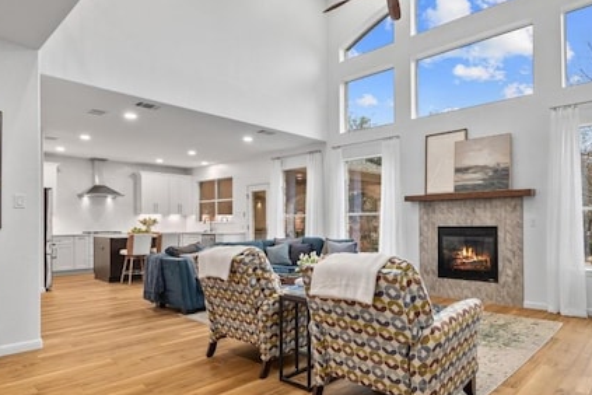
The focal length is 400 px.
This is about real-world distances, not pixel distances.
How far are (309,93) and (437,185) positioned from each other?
2.89 m

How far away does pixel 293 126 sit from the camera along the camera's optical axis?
7031 millimetres

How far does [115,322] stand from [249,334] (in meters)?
2.40

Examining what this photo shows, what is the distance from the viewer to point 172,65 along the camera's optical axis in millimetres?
5402

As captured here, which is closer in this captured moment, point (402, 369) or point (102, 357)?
point (402, 369)

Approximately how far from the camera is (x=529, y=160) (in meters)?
5.24

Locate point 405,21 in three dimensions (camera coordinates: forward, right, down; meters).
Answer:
(6.79, 1.84, -2.90)

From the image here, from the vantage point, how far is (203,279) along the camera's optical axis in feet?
10.7

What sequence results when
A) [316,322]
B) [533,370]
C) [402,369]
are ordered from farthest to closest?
[533,370] → [316,322] → [402,369]

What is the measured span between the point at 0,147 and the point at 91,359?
1.99m

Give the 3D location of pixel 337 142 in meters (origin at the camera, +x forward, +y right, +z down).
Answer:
(7.61, 0.81, -1.02)

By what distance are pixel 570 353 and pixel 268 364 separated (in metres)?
2.64

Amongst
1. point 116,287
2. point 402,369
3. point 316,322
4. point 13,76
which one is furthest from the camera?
point 116,287

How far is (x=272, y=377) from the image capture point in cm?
290

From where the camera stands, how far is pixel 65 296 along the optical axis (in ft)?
20.8

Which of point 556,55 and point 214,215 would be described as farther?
point 214,215

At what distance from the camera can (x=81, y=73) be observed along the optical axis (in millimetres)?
4588

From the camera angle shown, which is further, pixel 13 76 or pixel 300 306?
pixel 13 76

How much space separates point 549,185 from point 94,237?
339 inches

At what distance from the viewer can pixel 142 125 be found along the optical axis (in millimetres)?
6474

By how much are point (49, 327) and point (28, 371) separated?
1.48 m

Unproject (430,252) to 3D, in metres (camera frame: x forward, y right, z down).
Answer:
(6.14, 2.13, 0.88)

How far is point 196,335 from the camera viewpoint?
4100 mm
